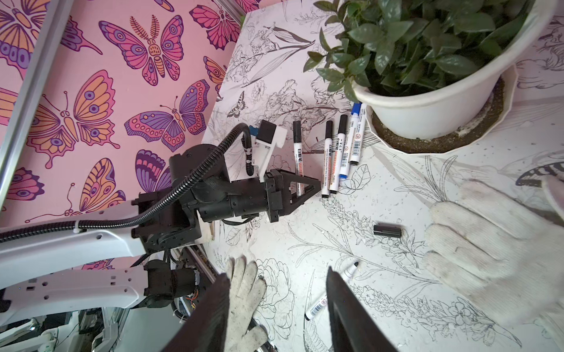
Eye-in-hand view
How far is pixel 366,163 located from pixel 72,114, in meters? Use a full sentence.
The Euclidean distance from pixel 366,163 to pixel 72,114 measures 0.705 m.

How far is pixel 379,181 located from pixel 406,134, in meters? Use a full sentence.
The Euclidean distance from pixel 379,181 to pixel 406,134 measures 0.075 m.

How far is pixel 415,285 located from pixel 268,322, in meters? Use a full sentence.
The Euclidean distance from pixel 415,285 to pixel 268,322 measures 0.267 m.

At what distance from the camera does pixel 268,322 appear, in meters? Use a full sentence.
Measured from the camera, pixel 268,322 is 0.381 m away.

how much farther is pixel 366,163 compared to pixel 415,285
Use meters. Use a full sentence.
Depth-wise, pixel 366,163 exceeds pixel 415,285 by 0.071 m.

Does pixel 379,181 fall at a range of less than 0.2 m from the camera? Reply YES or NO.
NO

